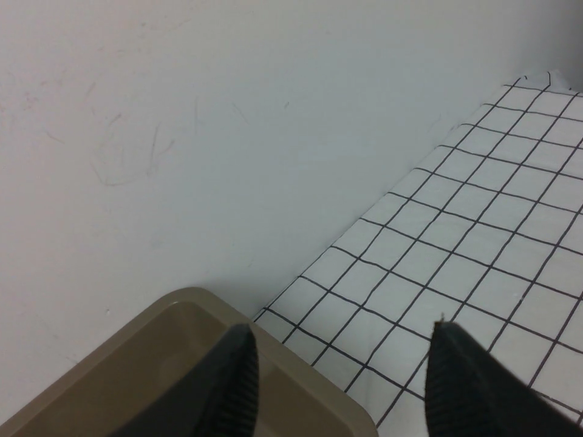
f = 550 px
### Depth reading at the checkered cloth at (546, 230)?
1: 38in
2: 21in
3: 67in
2: 21in

### What depth would a depth sensor at the camera report for the surface at (194, 295)?
1: 3in
2: 9in
3: 17in
4: 5in
3: 17in

### how much behind the surface at (20, 308) is the surface at (384, 199)
1: 3in
2: 10in
3: 5in
4: 1in
2: 10in

### Tell which is farther away: the surface at (395, 93) or the surface at (206, 117).
1: the surface at (206, 117)
2: the surface at (395, 93)
2: the surface at (395, 93)

### Find the depth of the surface at (250, 258).
1: 19in
2: 39in
1: 19in

### Guess how far the surface at (251, 98) is from the lens.
1: 5in
2: 16in
3: 9in
4: 3in
2: 16in

